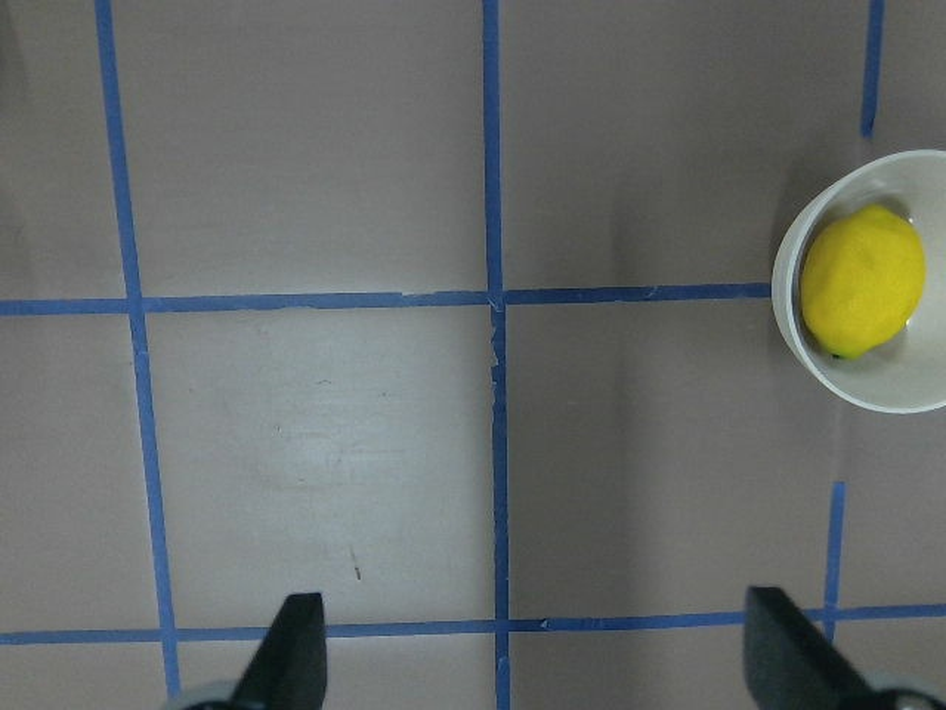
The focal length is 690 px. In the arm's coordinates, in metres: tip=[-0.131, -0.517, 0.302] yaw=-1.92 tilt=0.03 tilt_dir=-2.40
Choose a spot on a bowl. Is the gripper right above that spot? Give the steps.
Bowl: pixel (887, 392)
Spot straight below the gripper: (486, 384)
Offset right in the picture ~ 0.247 m
Offset up in the picture ~ -0.003 m
Picture right, in the arm's axes = (cos(yaw), sin(yaw)) = (cos(-1.92), sin(-1.92)) = (-0.342, -0.940)
Picture up, in the arm's axes = (-sin(yaw), cos(yaw)) = (0.940, -0.342)
Move = offset right * picture right + offset up * picture up = 0.247 * (-0.342, -0.940) + (-0.003) * (0.940, -0.342) = (-0.087, -0.231) m
Target = tip + move = (-0.131, -0.517) + (-0.087, -0.231) = (-0.218, -0.748) m
Length of the move = sqrt((-0.087)**2 + (-0.231)**2) = 0.247 m
Lined up (within 0.02 m)? 0.247 >= 0.02, so no
